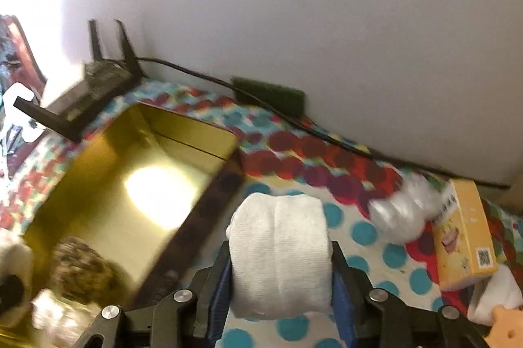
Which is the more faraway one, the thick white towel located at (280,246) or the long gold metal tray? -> long gold metal tray
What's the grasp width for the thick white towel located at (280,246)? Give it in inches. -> 1.6
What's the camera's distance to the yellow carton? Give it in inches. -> 6.2
